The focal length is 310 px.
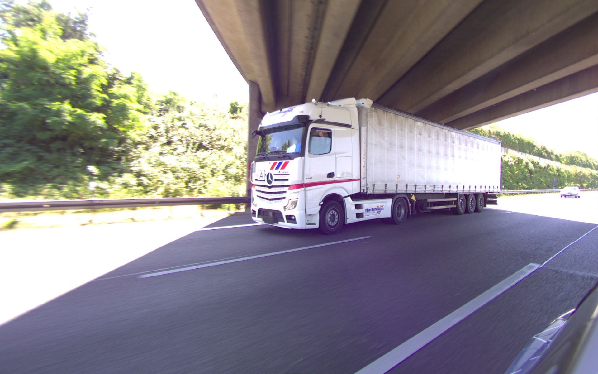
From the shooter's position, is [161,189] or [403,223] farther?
[161,189]

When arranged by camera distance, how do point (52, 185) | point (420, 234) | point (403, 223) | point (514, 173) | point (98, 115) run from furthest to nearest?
point (514, 173) → point (98, 115) → point (52, 185) → point (403, 223) → point (420, 234)

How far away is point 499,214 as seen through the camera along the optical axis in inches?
585

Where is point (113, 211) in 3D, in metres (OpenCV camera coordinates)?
(-7.03, 1.05, 12.00)

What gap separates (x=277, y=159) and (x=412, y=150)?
18.2ft

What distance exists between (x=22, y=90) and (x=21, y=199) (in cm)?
608

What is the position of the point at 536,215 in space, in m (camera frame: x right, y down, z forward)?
(11.41, 1.44, 14.61)

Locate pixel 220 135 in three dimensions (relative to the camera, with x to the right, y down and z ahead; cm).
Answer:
(-538, -332, 2225)

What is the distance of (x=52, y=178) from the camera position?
1349 cm

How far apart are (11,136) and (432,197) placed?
64.6ft

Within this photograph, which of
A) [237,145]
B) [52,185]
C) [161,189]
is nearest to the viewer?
[52,185]

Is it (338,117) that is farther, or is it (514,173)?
(514,173)

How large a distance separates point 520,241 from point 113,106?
1764 cm

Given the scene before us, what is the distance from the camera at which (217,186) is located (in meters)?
15.9

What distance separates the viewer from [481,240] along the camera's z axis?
800 centimetres

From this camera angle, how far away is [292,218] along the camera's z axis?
880 centimetres

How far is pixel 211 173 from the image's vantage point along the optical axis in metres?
18.7

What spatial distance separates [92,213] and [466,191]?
16419 mm

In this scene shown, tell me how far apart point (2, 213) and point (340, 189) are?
11.3 metres

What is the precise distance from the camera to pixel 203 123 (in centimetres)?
2239

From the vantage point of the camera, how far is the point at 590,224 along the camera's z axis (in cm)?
1145

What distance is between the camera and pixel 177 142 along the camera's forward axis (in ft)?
64.5

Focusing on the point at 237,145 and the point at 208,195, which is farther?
the point at 237,145
